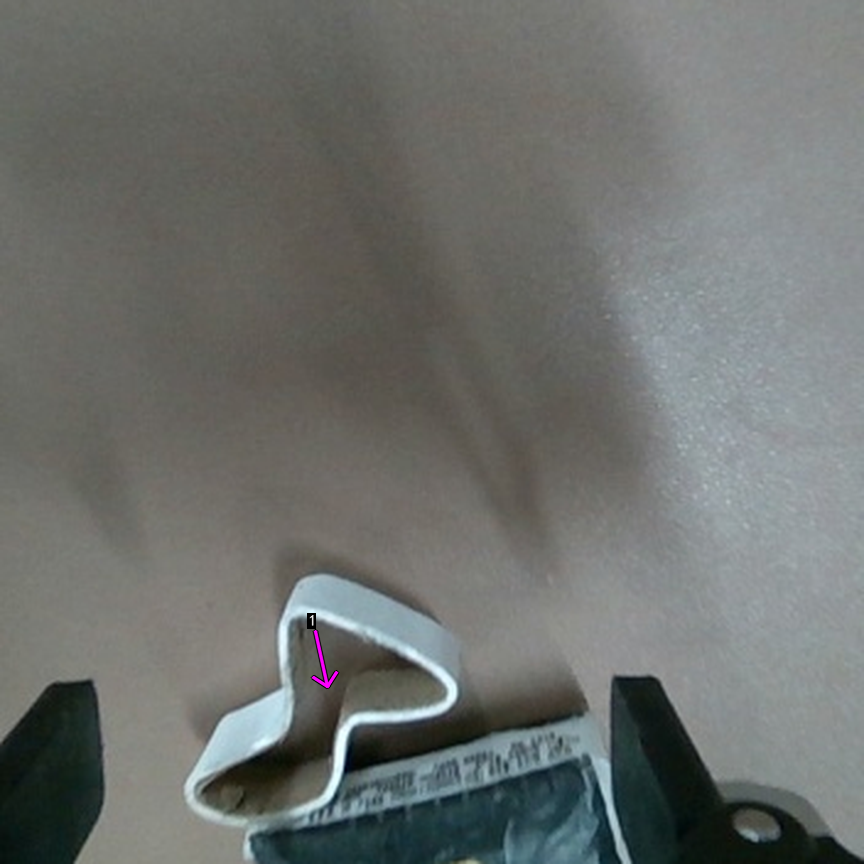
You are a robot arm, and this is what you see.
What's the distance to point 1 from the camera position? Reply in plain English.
The depth of point 1 is 0.207 m.
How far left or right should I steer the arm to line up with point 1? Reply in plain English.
To line the gripper up with point 1, it needs to move 0.009 m left.
